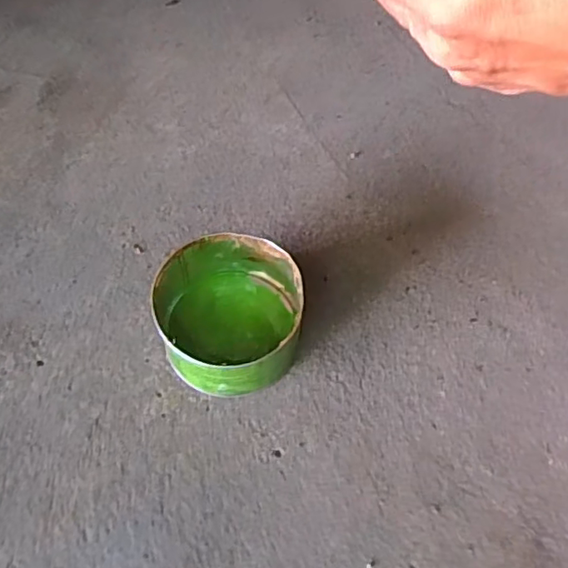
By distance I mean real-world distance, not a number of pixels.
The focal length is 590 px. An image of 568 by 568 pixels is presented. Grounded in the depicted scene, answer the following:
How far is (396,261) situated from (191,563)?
27.1 centimetres

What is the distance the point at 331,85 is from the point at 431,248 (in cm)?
19.9

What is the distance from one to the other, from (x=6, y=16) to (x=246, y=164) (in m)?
0.324

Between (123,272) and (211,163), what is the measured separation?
0.130 m

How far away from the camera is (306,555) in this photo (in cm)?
38.0

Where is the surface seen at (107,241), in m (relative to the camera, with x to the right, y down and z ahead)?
(-0.147, -0.036, 0.491)

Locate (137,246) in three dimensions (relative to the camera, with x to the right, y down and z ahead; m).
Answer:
(-0.121, -0.031, 0.489)

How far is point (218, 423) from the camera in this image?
418 mm

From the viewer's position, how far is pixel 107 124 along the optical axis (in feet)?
1.809

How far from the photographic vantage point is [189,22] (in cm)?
62.2

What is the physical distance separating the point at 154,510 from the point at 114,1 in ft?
1.702

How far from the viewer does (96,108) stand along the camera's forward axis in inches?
22.04

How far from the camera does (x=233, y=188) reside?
0.519 m

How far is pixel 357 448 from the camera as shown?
1.354ft

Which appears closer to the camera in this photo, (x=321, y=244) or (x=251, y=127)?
(x=321, y=244)

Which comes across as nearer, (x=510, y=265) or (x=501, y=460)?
(x=501, y=460)

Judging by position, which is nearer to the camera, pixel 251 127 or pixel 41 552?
pixel 41 552

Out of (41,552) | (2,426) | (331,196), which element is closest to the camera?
(41,552)

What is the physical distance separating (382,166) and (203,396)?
0.852 ft

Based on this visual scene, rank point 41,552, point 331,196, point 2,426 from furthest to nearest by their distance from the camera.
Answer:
point 331,196 > point 2,426 > point 41,552

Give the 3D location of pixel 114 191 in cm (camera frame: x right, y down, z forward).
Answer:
(-14.8, -8.1, 51.7)

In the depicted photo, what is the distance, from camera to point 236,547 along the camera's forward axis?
0.381 m

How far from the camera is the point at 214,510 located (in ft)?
1.283
